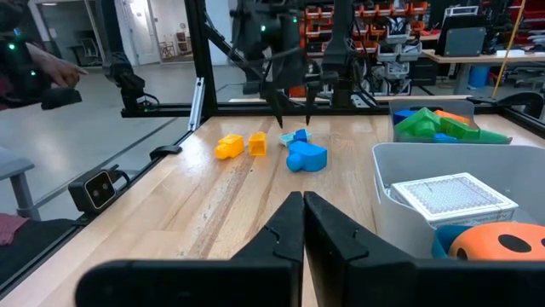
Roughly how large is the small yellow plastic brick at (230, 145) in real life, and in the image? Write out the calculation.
Actual size ≈ 5.4 cm
Edge pixels: (216, 148), (243, 144)
Size in pixels = √((243 − 216)² + (148 − 144)²) = 27 px
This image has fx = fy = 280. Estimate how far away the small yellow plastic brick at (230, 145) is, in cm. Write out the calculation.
Distance from the camera = focal length × actual size / size in pixels = 280 × 5.4 / 27 = 56.0 cm
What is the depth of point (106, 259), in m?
0.313
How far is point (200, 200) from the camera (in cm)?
41.0
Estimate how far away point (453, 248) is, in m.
0.216
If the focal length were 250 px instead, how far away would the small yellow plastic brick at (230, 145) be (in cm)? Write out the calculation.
Distance from the camera = focal length × actual size / size in pixels = 250 × 5.4 / 27 = 50.0 cm
